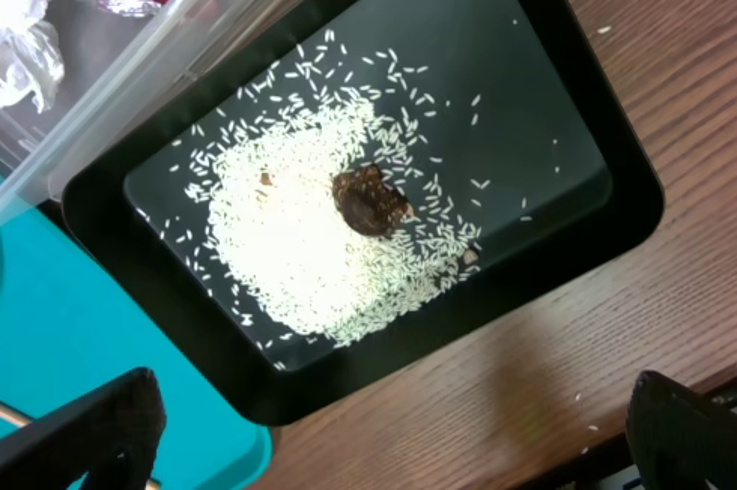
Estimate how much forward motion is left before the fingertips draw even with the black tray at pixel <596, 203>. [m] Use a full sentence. The forward distance from the fingertips along the tool axis to the black tray at pixel <596, 203> is 0.185 m.
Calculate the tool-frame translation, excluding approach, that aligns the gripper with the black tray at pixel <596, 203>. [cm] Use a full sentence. In the gripper's frame, pointing the fingers straight at the black tray at pixel <596, 203> calls for a shift of 11.5 cm to the right and 3.7 cm down.
